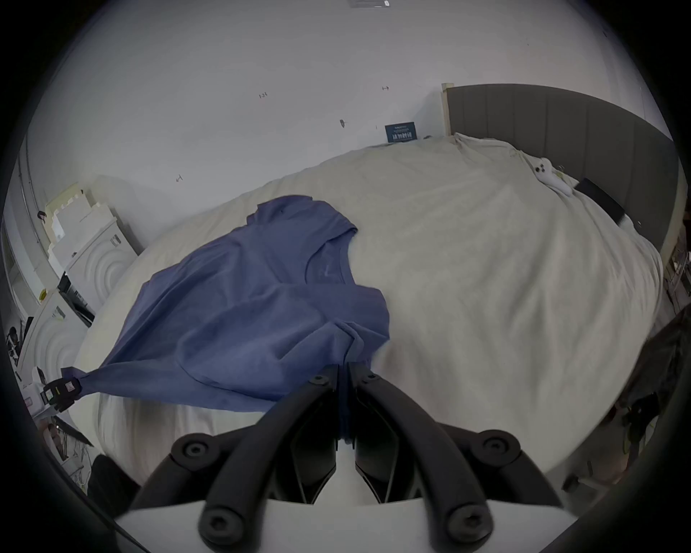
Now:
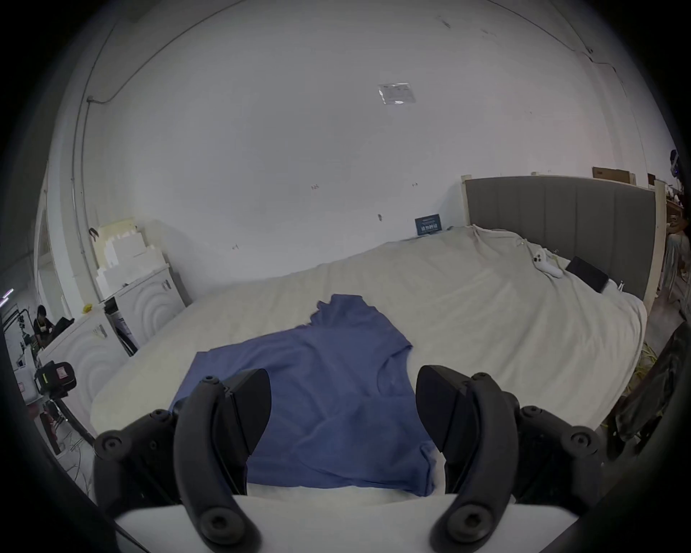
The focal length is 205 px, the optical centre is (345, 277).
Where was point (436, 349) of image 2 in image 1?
[411, 261]
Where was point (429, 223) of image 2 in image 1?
[402, 131]
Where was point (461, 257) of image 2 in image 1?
[441, 159]
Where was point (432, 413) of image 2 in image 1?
on the gripper
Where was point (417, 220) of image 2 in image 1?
[387, 127]
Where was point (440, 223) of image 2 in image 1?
[415, 132]
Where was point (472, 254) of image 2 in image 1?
[456, 157]
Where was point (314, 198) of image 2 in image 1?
[263, 107]
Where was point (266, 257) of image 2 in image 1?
[214, 181]
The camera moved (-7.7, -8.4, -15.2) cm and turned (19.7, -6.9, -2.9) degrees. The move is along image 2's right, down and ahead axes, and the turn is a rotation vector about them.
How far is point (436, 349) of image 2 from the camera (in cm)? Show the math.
In image 1: (411, 261)
Lens distortion: too large to triangulate
Depth by eye ≈ 39.6 cm
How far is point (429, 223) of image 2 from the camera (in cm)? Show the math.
In image 1: (402, 131)
Lens distortion: too large to triangulate
Depth by eye ≈ 125.2 cm
